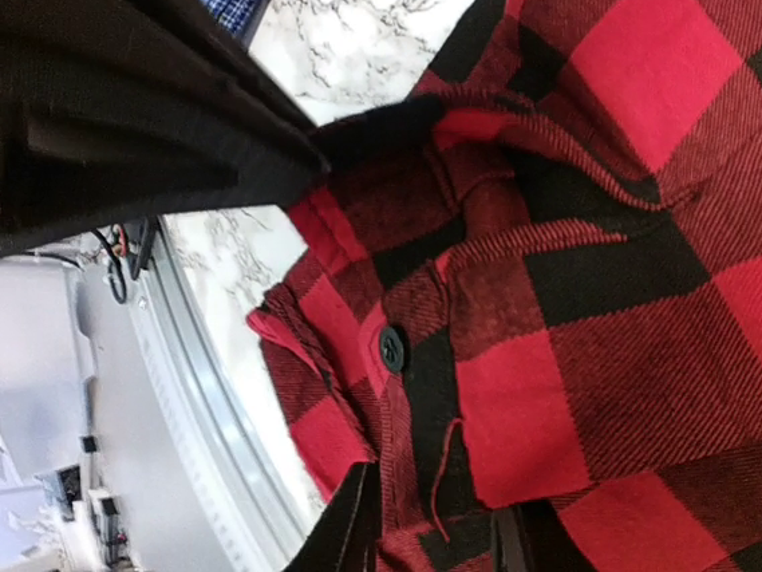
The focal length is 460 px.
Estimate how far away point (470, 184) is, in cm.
11.2
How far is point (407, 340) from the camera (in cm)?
10.4
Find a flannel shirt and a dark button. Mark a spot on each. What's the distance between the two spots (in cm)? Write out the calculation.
Flannel shirt: at (599, 224), depth: about 9.4 cm
Dark button: at (391, 336), depth: about 10.9 cm
Gap in the image plane: about 5.2 cm
Depth gap = 10.9 - 9.4 = 1.5 cm
Total distance = sqrt(gap in the image plane^2 + depth gap^2) = sqrt(5.2^2 + 1.5^2) = 5.4 cm
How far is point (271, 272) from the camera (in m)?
0.209
